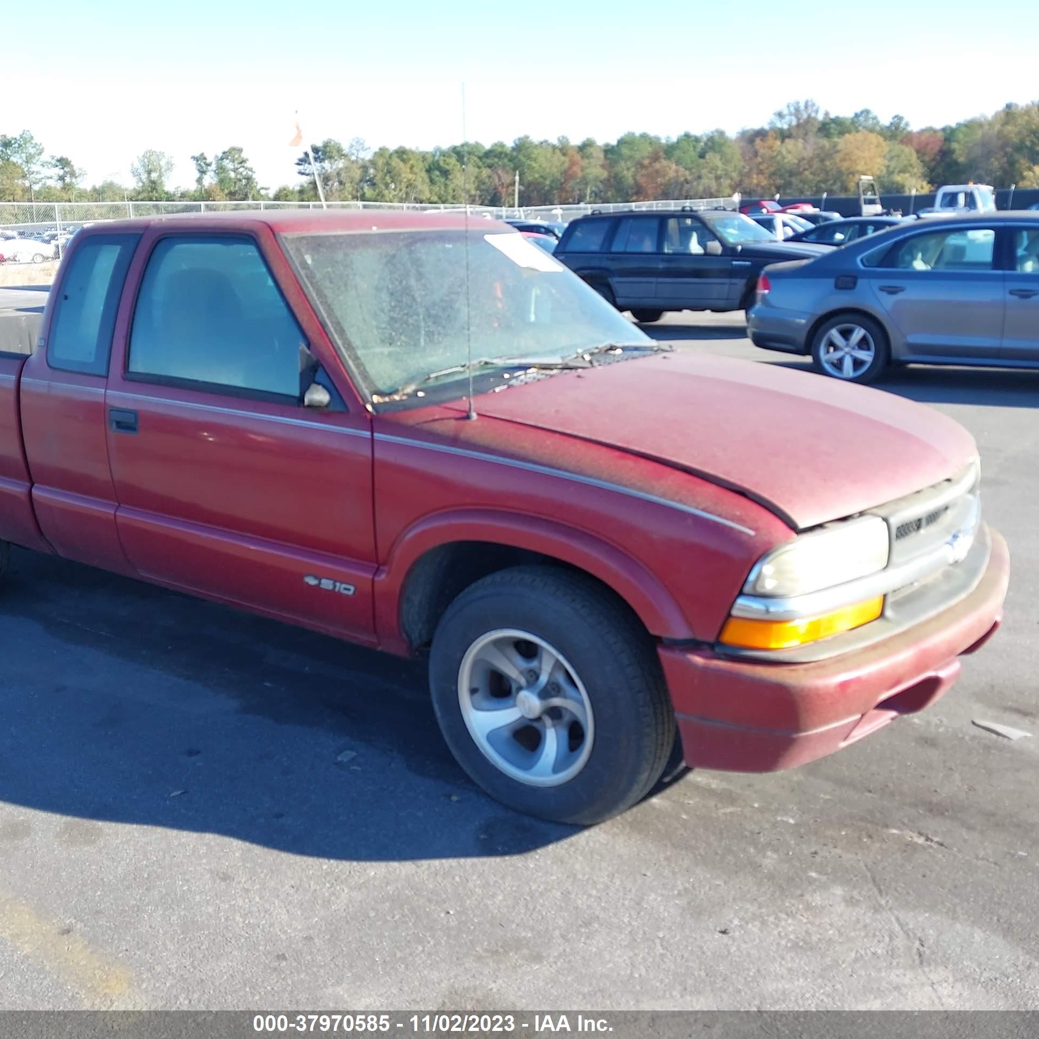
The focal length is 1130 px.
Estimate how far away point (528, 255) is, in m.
4.699
